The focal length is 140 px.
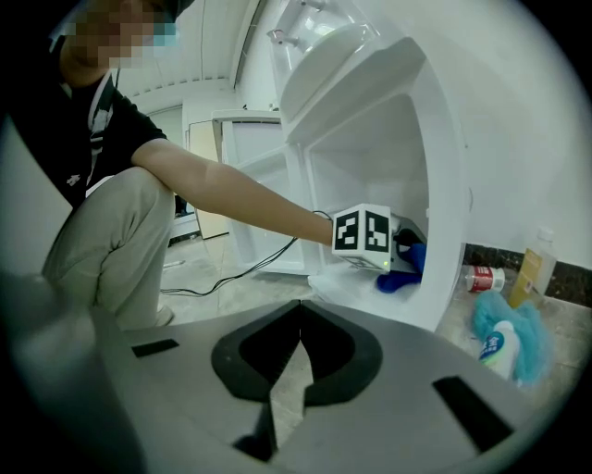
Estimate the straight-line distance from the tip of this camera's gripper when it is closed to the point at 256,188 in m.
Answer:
0.190

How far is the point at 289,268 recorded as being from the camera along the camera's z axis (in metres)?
0.413

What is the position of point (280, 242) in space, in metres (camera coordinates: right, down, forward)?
(-0.052, 0.024, 0.434)

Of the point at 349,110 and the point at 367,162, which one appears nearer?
the point at 349,110

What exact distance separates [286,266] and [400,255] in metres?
0.309

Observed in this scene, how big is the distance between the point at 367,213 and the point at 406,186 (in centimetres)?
19.6

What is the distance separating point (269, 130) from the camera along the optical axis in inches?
29.43

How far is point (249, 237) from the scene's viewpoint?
1.629 ft

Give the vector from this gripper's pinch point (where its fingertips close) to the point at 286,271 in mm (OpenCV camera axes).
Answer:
(-27, 63, 318)

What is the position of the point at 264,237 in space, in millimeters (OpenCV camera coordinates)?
(-112, 10, 462)

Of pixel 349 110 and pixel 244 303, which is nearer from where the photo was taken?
pixel 349 110

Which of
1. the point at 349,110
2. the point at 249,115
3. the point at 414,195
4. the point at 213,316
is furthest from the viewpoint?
the point at 249,115

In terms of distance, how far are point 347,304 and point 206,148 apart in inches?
112.25

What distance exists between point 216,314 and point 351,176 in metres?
0.536

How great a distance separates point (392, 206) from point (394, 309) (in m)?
0.241

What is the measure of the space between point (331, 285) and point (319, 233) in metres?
0.151

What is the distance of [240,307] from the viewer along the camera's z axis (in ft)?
1.177

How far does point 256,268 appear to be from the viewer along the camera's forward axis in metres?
0.484

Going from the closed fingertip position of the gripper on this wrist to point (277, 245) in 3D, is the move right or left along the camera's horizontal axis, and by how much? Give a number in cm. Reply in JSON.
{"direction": "left", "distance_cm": 5.9}

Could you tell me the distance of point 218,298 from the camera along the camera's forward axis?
16.29 inches

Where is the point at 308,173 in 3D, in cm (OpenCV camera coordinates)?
(2.7, -14.6, 31.8)

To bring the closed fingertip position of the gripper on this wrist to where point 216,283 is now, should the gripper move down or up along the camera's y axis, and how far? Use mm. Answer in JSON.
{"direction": "down", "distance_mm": 151}

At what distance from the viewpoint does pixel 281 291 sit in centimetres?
41.3

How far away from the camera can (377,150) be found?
0.286 meters

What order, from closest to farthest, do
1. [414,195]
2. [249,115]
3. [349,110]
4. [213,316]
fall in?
1. [349,110]
2. [414,195]
3. [213,316]
4. [249,115]

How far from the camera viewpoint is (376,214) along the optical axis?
175 millimetres

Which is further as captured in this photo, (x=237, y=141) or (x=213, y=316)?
(x=237, y=141)
